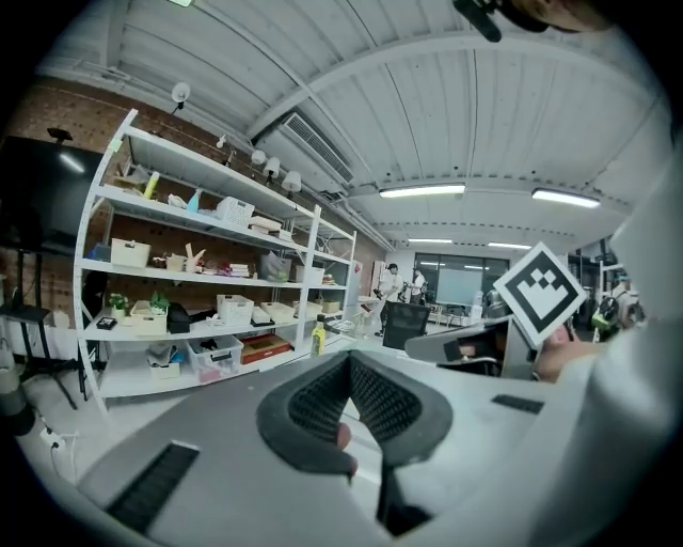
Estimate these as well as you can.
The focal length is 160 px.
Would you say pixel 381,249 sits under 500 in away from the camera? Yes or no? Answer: Yes.
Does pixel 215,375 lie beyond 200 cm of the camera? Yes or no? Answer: No.
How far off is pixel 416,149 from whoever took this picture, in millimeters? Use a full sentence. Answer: In camera coordinates, pixel 416,149 has a depth of 1710 mm.
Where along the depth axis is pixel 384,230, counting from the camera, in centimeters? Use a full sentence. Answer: Measured from the camera, pixel 384,230 is 456.8 cm away.
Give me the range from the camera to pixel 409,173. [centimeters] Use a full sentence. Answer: From where the picture was taken, pixel 409,173 is about 223.4 cm away.
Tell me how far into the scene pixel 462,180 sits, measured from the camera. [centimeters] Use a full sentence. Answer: Seen from the camera, pixel 462,180 lies at a depth of 193.0 cm.
